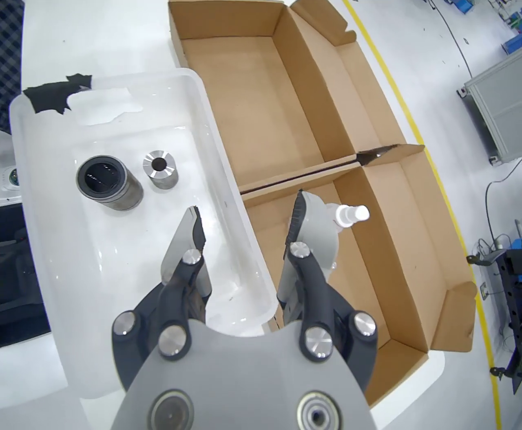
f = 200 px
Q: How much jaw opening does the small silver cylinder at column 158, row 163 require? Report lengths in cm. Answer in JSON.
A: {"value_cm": 3.5}
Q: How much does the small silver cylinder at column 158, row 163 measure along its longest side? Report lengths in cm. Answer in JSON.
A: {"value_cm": 5.3}
